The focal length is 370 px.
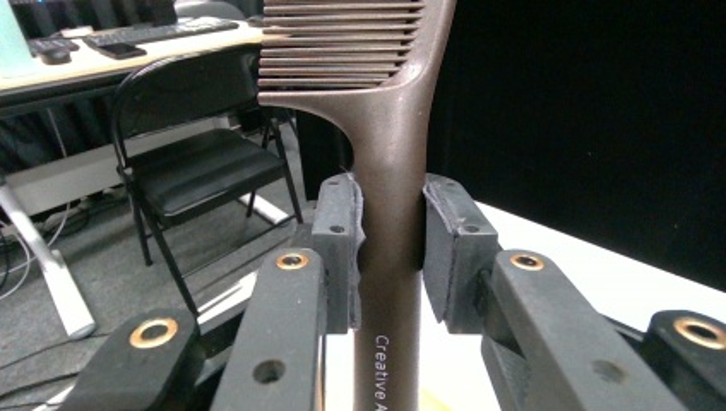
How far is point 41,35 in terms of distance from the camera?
55.03 inches

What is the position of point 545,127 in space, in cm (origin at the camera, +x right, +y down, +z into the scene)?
(46.2, -19.9, 94.0)

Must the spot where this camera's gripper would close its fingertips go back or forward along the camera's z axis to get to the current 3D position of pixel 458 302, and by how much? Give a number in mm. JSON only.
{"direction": "back", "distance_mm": 30}

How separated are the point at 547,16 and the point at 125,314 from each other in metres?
1.484

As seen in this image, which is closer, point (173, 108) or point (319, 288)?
point (319, 288)

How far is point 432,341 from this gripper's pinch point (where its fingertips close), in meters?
0.246

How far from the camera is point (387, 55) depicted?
0.094m

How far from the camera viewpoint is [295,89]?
0.323ft

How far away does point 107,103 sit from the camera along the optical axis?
1.628 m

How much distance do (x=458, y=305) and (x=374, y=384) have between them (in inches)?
1.67

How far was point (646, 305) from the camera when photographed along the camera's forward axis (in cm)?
35.3

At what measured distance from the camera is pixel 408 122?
9.5cm

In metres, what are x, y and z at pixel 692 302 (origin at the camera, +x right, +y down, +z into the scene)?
(0.317, 0.093, 0.355)

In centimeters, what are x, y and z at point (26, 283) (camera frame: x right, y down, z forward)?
(-121.8, 28.1, 133.5)

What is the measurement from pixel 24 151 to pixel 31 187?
361 mm

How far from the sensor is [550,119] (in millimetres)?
923

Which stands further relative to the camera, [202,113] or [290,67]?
[202,113]

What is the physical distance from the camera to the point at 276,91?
9.8 cm

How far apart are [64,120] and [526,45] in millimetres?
1739

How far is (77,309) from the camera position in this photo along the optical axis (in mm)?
1182

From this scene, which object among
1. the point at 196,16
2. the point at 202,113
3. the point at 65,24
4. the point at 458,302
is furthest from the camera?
the point at 196,16

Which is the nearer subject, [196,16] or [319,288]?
[319,288]

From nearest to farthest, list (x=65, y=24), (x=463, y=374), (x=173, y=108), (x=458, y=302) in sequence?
1. (x=458, y=302)
2. (x=463, y=374)
3. (x=173, y=108)
4. (x=65, y=24)

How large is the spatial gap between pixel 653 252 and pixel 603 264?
628 mm

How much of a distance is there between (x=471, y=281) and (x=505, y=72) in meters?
1.019

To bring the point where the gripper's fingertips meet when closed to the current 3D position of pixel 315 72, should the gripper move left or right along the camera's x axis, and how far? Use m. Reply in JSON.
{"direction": "left", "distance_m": 0.022}

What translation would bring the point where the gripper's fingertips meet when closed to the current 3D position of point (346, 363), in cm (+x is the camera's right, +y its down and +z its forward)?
(-2.3, 12.4, 19.6)
